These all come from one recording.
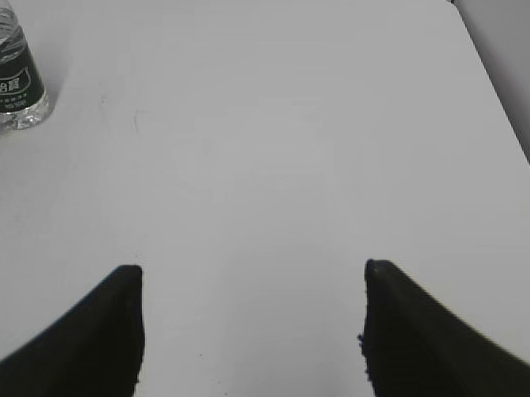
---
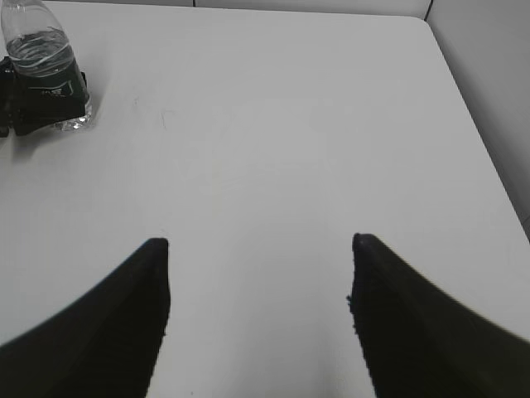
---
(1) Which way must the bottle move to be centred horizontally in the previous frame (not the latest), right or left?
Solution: right
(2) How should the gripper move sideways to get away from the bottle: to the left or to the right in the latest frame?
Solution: right
